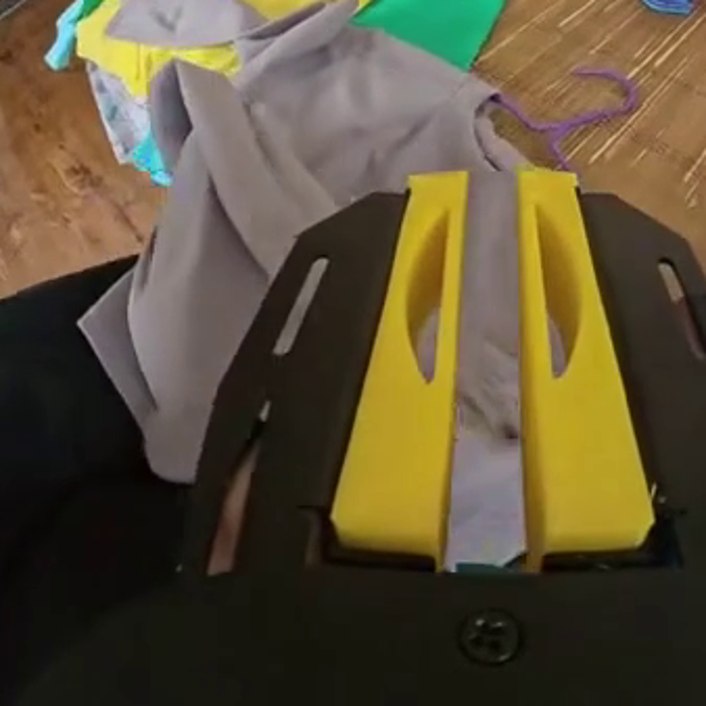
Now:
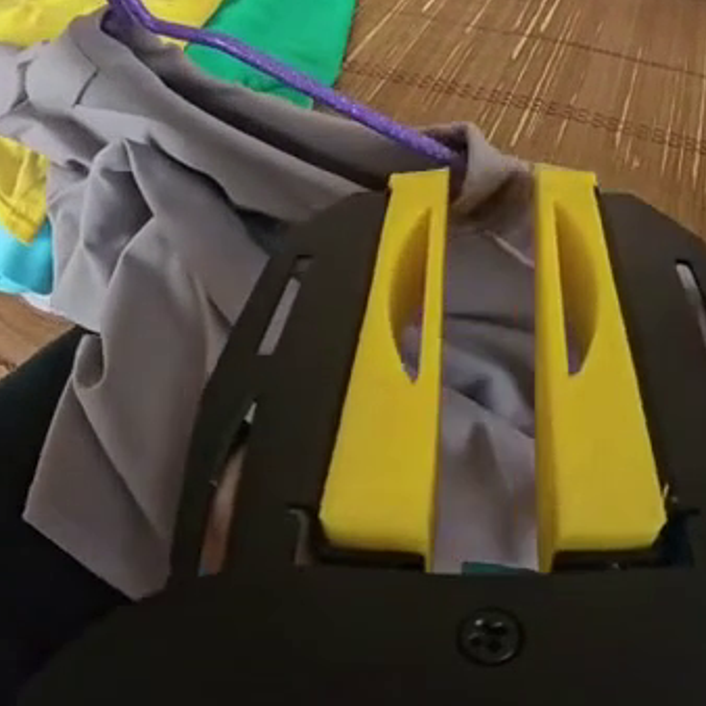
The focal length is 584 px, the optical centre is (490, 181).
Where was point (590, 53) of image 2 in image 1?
[692, 94]
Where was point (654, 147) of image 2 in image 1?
out of view
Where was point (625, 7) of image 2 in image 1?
out of view
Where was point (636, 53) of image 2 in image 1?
out of view
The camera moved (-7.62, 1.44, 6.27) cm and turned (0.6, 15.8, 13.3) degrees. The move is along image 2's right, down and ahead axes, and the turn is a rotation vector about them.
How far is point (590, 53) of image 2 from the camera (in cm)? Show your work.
In image 1: (692, 94)
Lens distortion: too large to triangulate
Depth by eye ≈ 54.7 cm
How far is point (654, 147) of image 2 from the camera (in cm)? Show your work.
In image 1: out of view, so can't triangulate
Depth by eye ≈ 45.9 cm
